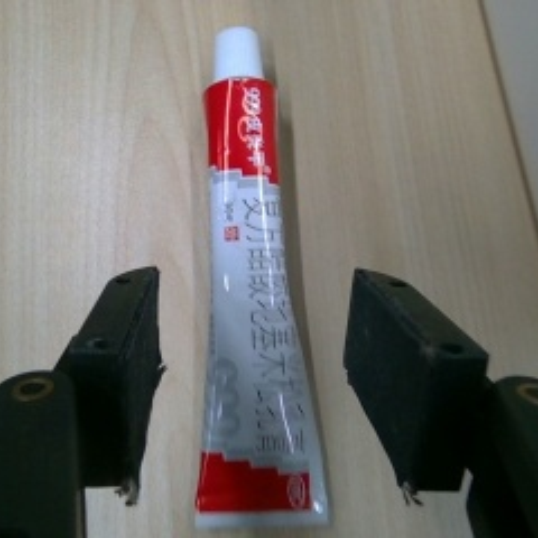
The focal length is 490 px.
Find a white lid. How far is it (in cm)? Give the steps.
Position in the image: (236, 61)
Endpoints: (217, 54), (259, 51)
Apparent size = sqrt((259 - 217)^2 + (54 - 51)^2) = 42 px
True size ≈ 1.2 cm
Distance = focal length * true size / apparent size = 490 * 1.2 / 42 = 14.0 cm
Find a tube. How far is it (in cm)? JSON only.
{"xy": [261, 489], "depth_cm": 12.6}
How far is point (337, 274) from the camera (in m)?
0.144
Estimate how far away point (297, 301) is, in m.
0.144
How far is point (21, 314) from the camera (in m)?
0.152
